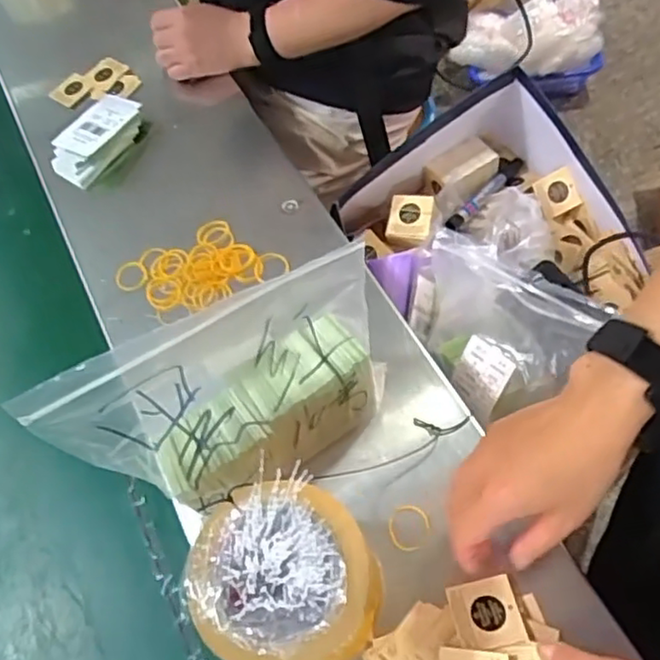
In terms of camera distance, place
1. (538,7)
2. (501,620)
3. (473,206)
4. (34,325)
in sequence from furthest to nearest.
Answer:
(538,7) → (473,206) → (34,325) → (501,620)

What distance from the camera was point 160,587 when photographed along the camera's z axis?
512mm

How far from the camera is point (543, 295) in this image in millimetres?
527

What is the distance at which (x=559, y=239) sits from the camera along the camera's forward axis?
2.341ft

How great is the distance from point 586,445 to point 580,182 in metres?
0.43

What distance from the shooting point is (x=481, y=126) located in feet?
2.50

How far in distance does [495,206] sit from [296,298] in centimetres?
39.9

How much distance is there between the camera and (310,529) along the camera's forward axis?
376 millimetres

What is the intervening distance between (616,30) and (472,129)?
1.23 meters

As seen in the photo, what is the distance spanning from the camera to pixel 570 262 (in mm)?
690

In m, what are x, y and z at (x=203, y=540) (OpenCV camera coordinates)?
(-0.075, 0.125, 0.385)

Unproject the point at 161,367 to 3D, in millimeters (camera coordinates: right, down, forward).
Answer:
(-100, 23, 391)

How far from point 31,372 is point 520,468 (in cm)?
48.1

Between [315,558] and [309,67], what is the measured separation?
24.04 inches

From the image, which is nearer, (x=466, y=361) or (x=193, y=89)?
(x=466, y=361)

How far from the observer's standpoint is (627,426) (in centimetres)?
35.3

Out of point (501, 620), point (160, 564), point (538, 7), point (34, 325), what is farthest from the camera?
point (538, 7)

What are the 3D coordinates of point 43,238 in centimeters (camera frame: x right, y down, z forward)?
(-31.6, -10.1, 73.0)

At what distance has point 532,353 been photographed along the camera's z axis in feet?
1.80

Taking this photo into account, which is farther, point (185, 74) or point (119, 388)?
point (185, 74)

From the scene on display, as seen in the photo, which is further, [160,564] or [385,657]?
[160,564]

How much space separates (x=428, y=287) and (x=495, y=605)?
0.33m

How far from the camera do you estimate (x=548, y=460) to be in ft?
1.20
